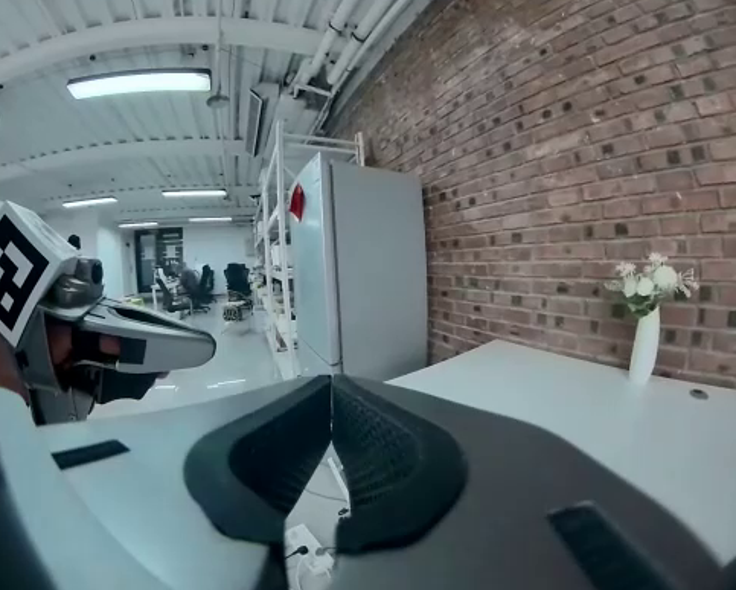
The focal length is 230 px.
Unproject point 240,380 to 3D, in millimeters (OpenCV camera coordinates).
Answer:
(-1329, 946, 2189)

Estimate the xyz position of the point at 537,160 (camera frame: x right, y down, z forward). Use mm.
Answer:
(624, -453, 663)

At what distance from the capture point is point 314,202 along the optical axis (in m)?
0.873

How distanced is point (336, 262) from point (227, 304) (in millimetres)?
3806

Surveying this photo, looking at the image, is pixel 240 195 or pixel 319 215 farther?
pixel 240 195

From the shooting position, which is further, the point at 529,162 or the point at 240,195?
the point at 240,195

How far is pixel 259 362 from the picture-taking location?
2.611m

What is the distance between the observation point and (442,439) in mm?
59

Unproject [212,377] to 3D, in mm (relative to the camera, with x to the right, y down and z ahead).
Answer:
(-1683, 965, 2180)

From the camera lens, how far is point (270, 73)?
1.510 metres

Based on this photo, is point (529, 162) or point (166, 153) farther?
point (166, 153)

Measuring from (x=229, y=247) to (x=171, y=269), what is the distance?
1367mm

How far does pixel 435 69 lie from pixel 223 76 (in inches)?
78.17

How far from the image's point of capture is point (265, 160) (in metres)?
3.318

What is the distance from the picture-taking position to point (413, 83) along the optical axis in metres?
1.031

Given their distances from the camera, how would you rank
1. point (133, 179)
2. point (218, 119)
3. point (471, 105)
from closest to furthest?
point (471, 105)
point (218, 119)
point (133, 179)

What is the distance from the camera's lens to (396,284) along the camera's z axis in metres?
1.064

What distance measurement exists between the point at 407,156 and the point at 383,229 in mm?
598

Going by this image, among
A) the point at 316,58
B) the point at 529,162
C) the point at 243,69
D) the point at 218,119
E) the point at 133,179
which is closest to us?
the point at 529,162

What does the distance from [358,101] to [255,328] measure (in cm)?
369.8

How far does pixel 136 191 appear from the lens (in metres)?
3.071

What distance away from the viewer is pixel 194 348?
5.97 inches

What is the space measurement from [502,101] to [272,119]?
2.320 meters
